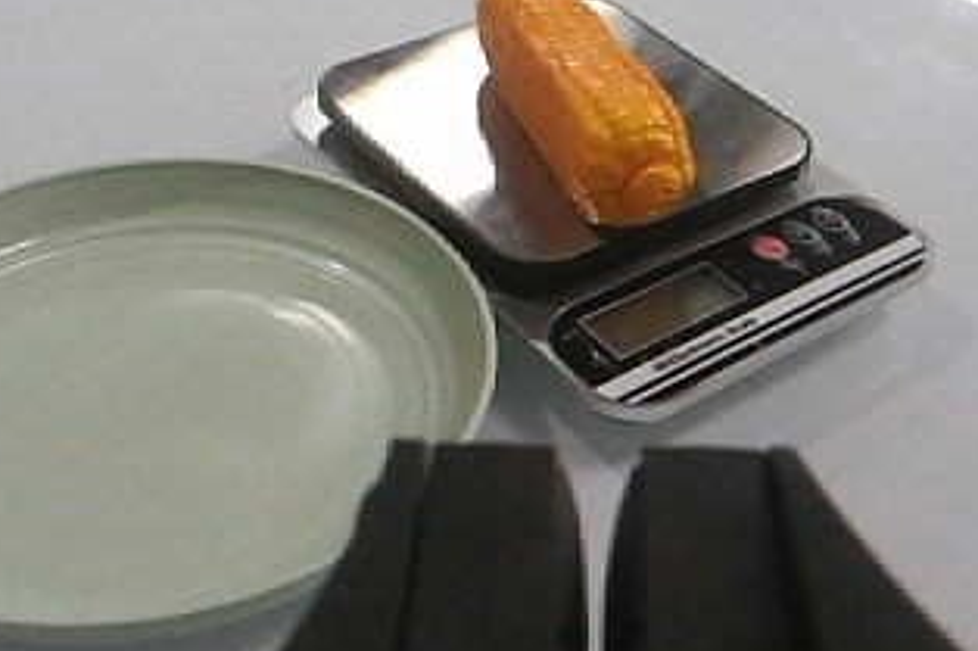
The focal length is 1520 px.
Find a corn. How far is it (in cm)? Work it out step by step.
Location: (608, 132)
Edge pixels: (527, 131), (636, 58)
Apparent size = √((636 − 527)² + (131 − 58)²) = 131 px
Physical size ≈ 4.3 cm
Depth = focal length × physical size ÷ apparent size = 1520 × 4.3 ÷ 131 = 49.9 cm
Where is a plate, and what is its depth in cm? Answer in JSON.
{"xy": [104, 406], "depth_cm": 45.6}
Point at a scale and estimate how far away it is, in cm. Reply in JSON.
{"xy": [649, 313], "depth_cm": 48.1}
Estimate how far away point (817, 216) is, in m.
0.530
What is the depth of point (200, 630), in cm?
37.7
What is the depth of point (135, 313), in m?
0.491
